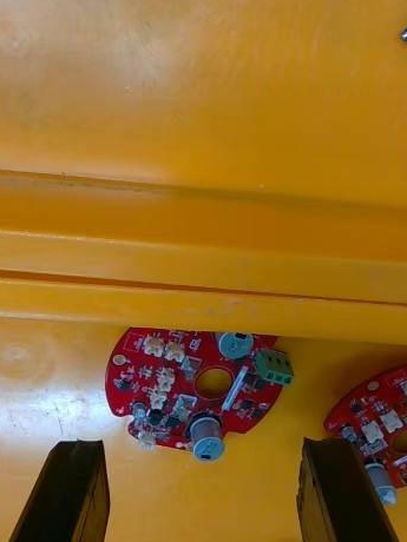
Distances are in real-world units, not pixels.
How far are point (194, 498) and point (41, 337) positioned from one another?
132 millimetres

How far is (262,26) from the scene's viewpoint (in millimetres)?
184

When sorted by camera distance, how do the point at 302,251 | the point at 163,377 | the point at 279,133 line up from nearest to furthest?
the point at 302,251, the point at 279,133, the point at 163,377

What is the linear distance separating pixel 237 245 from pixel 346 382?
0.434 feet

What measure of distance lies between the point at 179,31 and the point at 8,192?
0.097 m

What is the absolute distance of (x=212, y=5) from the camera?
0.593ft

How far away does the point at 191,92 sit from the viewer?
0.194m

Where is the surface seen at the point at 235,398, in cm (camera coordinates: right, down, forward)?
(1.7, 6.6, 24.6)

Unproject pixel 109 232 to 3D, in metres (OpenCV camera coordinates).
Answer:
(-0.032, -0.013, 0.156)

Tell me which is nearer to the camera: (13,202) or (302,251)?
(302,251)

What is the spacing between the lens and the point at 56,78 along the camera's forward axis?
0.191 metres

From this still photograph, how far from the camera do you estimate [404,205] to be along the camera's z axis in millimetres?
213

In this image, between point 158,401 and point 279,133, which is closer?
point 279,133

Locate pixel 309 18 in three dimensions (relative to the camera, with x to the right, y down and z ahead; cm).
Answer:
(4.4, -10.4, 18.3)

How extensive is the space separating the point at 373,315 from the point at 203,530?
0.200 m

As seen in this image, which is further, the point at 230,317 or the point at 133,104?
the point at 133,104

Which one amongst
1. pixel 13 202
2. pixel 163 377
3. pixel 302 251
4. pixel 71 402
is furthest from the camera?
pixel 71 402

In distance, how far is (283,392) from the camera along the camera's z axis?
253mm

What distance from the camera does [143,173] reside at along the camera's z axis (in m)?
0.207

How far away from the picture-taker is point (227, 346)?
213mm

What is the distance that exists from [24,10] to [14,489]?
0.254 metres

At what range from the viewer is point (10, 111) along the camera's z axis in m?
0.196

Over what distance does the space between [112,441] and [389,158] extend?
206mm
